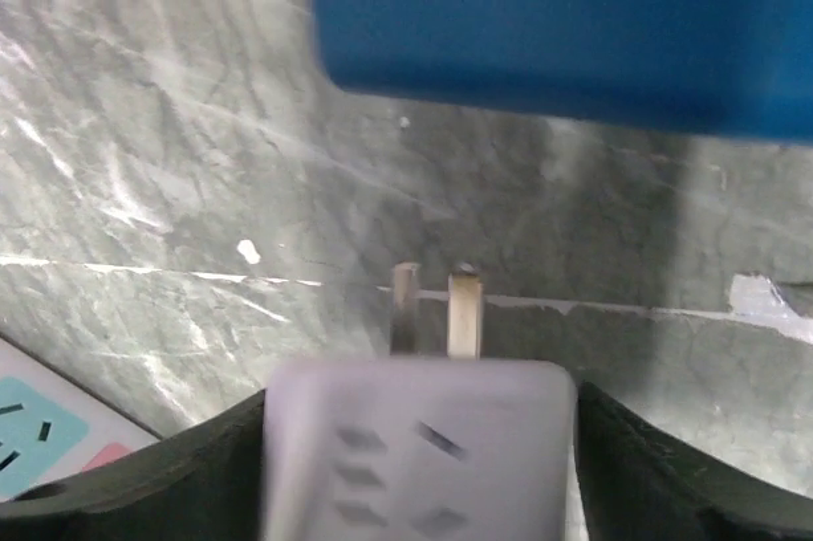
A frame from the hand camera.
The gripper must shift which way to line up with the blue cube @ [658, 66], left or right?
The answer is right.
If I'm looking through this camera, how far away is the white cube @ [413, 504]?
Roughly 11.1 centimetres from the viewpoint.
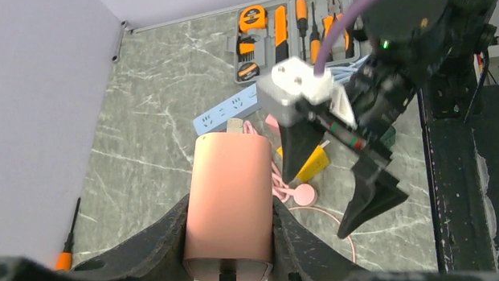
If I'm looking through this camera, how far away is the pink strip @ [228, 207]?
Roughly 10.8 centimetres from the viewpoint.
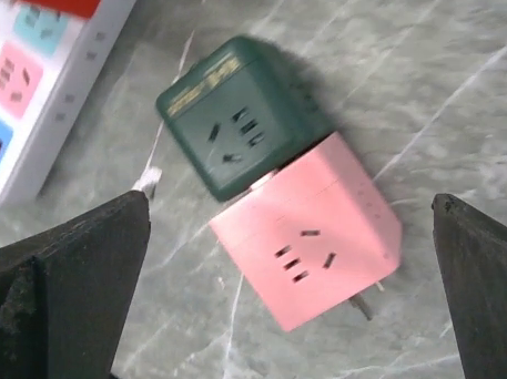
If I'm looking through this camera, how far away is the pink cube adapter @ [311, 233]?
Roughly 19.6 centimetres from the viewpoint.
